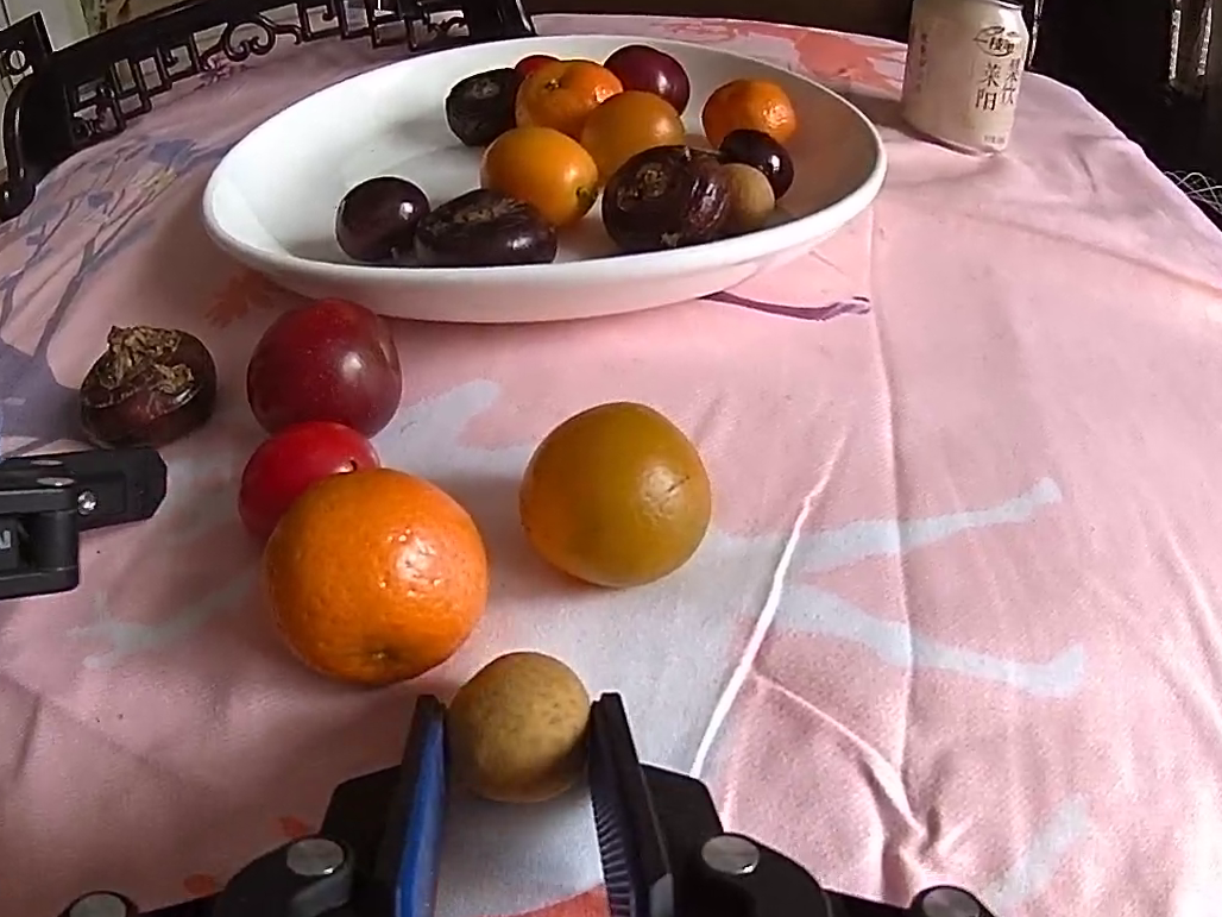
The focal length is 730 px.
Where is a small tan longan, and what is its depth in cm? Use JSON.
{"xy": [520, 727], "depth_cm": 10.9}
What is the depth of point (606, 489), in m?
0.132
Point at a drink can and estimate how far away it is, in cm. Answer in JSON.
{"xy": [969, 67], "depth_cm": 25.7}
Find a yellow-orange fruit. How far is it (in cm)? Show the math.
Location: (615, 495)
Endpoints: (528, 542), (699, 456)
Size in the image = √((699 − 528)² + (542 − 456)²) = 191 px
Actual size ≈ 3.7 cm
Distance = focal length × actual size ÷ size in the image = 730 × 3.7 ÷ 191 = 14.1 cm
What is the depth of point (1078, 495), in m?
0.149
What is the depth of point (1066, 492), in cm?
15.0
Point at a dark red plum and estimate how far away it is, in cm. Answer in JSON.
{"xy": [323, 366], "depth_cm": 16.1}
